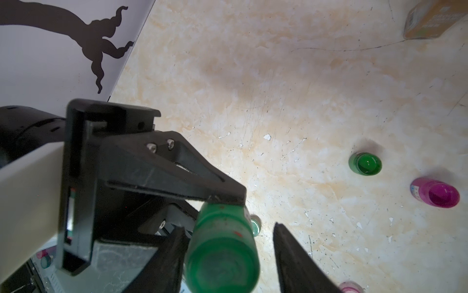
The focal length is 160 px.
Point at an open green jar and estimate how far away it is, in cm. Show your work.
Position in the image: (365, 163)
Edge pixels: (365, 152), (365, 175)
Size in pixels = 175 - 152 = 23 px
Physical size: about 3.2 cm
Depth = focal length * physical size / size in pixels = 160 * 3.2 / 23 = 22.3 cm
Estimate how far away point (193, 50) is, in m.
0.391
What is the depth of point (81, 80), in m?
0.472
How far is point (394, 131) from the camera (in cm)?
25.8
